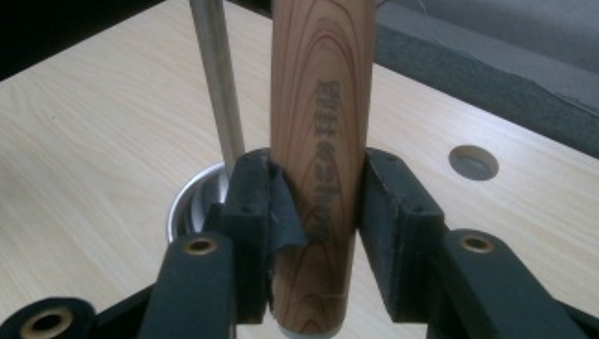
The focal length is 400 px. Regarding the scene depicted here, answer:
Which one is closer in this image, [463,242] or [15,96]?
[463,242]

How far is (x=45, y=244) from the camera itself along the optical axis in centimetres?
36.2

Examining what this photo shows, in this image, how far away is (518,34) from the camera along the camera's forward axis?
6.064 feet

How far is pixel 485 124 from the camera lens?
46.1cm

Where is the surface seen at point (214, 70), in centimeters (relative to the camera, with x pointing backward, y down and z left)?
(-24.9, -6.3, 5.4)

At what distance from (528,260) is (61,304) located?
1.245ft

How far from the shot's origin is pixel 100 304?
328mm

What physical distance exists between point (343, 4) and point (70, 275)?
360 millimetres

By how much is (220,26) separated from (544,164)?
1.194ft

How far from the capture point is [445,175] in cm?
41.3

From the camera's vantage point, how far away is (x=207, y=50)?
0.785 feet

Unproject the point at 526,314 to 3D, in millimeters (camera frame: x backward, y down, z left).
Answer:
(-58, 20, -31)

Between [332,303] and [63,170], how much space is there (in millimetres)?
410

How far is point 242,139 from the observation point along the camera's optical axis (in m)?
0.313

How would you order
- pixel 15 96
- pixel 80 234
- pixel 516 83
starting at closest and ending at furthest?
pixel 80 234 < pixel 15 96 < pixel 516 83

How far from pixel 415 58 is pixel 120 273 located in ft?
5.394

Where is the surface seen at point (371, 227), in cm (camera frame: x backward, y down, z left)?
(-9.3, 1.3, -1.6)

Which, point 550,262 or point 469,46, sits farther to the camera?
point 469,46

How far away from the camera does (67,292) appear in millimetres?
334

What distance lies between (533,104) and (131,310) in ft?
5.819

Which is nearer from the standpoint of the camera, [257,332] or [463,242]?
[463,242]

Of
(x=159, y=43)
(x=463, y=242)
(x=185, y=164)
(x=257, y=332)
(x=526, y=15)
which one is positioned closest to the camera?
(x=463, y=242)

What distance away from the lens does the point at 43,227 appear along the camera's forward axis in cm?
37.4
